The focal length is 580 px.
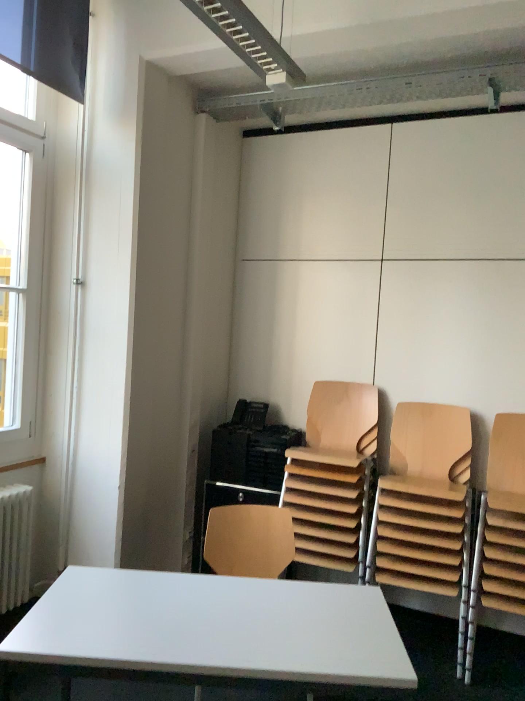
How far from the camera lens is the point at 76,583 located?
2.03 meters

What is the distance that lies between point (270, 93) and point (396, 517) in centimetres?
246

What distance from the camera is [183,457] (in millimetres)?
3451

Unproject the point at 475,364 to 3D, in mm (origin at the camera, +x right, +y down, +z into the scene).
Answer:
(1231, 123, 3346)

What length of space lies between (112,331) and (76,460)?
75cm

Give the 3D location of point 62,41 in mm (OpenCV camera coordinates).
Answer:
(-1086, -1647, 3184)

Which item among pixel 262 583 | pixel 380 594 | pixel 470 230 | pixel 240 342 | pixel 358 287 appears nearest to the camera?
pixel 262 583

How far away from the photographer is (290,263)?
3.83m

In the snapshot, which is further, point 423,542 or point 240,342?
point 240,342

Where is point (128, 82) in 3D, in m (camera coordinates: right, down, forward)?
(-0.69, -1.35, 3.01)

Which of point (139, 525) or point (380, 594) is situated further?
point (139, 525)

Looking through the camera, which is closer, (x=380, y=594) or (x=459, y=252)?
(x=380, y=594)

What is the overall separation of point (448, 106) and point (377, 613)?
8.87ft

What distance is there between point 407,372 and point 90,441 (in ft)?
6.13

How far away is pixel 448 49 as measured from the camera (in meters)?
2.80

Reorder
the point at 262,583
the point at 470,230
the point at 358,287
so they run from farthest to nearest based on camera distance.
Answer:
the point at 358,287 > the point at 470,230 > the point at 262,583

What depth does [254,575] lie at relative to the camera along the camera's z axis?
8.86 ft

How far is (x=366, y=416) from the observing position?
3469mm

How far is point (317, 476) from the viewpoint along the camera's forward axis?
321 centimetres

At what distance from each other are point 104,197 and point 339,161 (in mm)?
1496

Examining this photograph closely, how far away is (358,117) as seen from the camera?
358 cm

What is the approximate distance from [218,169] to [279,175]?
1.30 feet

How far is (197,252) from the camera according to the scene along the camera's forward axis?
11.5 ft
